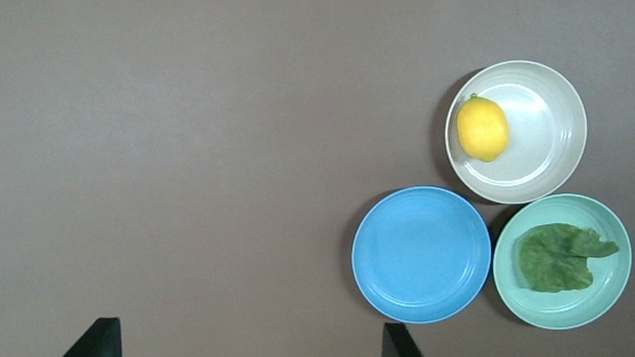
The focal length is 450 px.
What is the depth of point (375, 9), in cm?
61.8
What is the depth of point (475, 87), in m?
0.61
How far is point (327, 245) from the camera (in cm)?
64.7
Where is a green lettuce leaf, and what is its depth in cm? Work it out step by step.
Pixel: (555, 251)
Edge pixels: (568, 224), (568, 288)
Size in pixels = 288 - 224 = 64 px
Actual size: about 9.1 cm
Depth = focal length * actual size / size in pixels = 450 * 9.1 / 64 = 64.0 cm
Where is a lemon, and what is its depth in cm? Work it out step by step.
Pixel: (484, 134)
Edge pixels: (472, 157), (493, 101)
Size in pixels = sqrt((493 - 472)^2 + (157 - 101)^2) = 60 px
Actual size: about 7.8 cm
Depth = focal length * actual size / size in pixels = 450 * 7.8 / 60 = 58.5 cm
